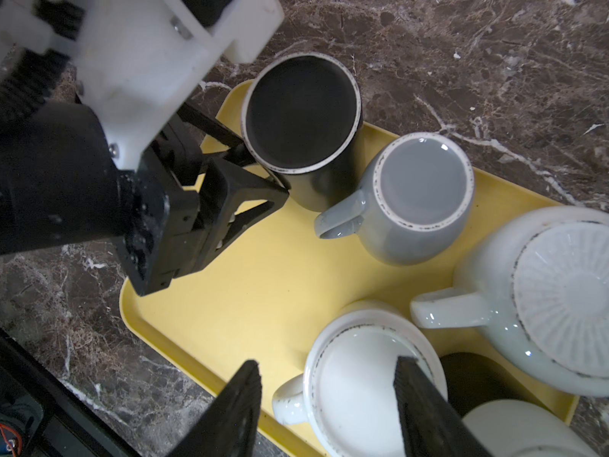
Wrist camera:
### If a person has spotted the grey mug at (423,189), is looking rightward in the picture the right advice for finding the black mug at (299,115)?
Options: no | yes
no

### If you flipped this picture across its horizontal axis, on which side of the grey mug at (423,189) would the black mug at (299,115) be: right or left?
Options: right | left
left

### Which of the black mug at (299,115) or the white mug at (358,395) sits with a smaller gap to the image's upper border?
Options: the white mug | the black mug
the black mug

### If the picture loses rows of pixels from its top, does the grey mug at (423,189) outlast the white mug at (358,395)?
Options: yes | no
no

